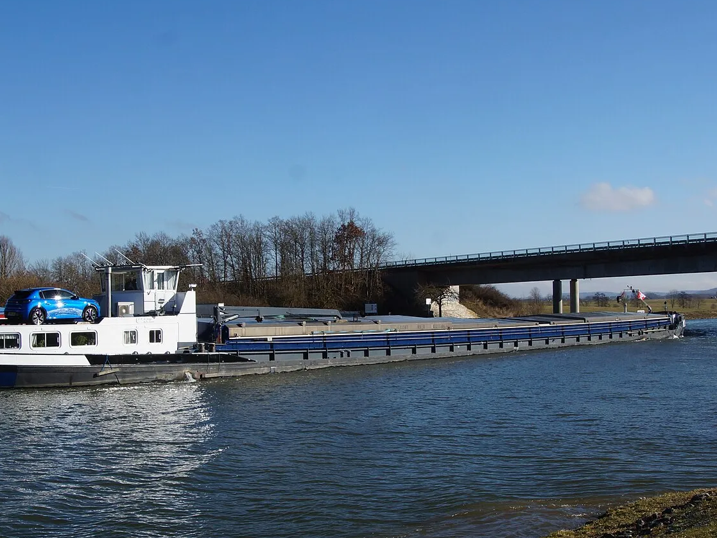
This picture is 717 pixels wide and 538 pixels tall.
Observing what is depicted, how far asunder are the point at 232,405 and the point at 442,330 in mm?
26799

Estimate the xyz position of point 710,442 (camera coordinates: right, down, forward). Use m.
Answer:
(8.97, 4.47, 20.54)

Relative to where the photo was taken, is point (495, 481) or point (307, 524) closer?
point (307, 524)

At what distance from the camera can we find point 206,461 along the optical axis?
19475mm

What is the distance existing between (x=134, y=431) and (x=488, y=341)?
120 feet

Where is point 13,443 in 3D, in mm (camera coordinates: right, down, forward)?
(-9920, 5032, 21951)

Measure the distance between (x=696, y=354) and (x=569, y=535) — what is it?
46211 mm

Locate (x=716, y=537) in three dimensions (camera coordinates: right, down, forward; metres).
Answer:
(4.25, 3.21, 9.53)

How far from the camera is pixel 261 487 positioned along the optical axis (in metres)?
16.4

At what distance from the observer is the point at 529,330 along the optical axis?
60960 mm

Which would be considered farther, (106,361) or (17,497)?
(106,361)

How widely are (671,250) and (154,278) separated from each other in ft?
173

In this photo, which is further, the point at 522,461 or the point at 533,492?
the point at 522,461

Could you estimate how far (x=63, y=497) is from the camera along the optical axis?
624 inches

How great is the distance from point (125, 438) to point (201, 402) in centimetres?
838

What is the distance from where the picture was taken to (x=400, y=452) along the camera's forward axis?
66.3 ft

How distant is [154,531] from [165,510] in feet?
4.57

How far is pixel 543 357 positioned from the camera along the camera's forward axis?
53839mm

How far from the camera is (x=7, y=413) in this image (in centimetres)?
2778

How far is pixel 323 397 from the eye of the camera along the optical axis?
3271 cm

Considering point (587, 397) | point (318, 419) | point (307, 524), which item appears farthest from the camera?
point (587, 397)

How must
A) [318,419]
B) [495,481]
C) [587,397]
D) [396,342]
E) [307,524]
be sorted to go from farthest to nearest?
1. [396,342]
2. [587,397]
3. [318,419]
4. [495,481]
5. [307,524]

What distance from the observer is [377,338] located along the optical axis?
50.0 metres
